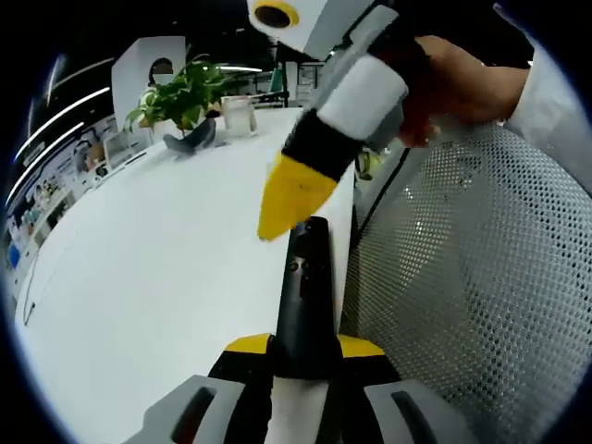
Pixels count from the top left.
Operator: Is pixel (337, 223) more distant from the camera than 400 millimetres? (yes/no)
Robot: no
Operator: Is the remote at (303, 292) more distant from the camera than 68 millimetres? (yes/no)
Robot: yes
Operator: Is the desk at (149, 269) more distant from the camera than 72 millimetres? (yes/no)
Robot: yes
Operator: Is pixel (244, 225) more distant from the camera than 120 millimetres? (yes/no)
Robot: yes
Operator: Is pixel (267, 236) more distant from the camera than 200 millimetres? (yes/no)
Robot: no
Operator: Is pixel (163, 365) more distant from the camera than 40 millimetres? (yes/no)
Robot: yes
